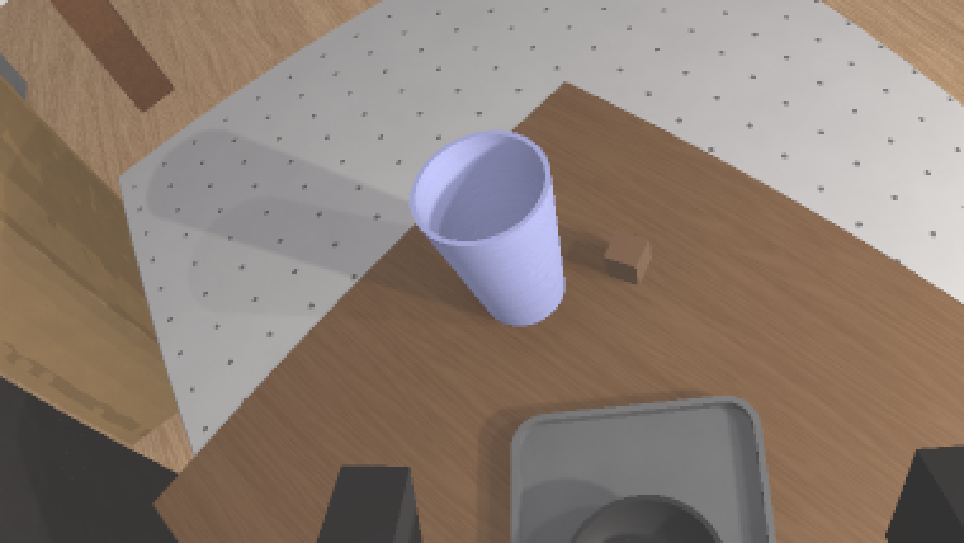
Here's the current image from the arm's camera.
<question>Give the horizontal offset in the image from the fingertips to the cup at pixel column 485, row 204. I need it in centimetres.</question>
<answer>Left by 5.6cm.</answer>
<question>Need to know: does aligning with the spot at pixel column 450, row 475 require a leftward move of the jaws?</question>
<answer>Yes.</answer>
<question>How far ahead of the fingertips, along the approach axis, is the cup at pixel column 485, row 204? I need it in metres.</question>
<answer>About 0.321m.</answer>
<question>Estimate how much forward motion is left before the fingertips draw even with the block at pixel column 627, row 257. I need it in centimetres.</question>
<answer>About 31.0cm.</answer>
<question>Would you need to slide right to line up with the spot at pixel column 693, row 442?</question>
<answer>Yes.</answer>
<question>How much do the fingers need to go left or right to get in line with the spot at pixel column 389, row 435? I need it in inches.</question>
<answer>Left by 4.6in.</answer>
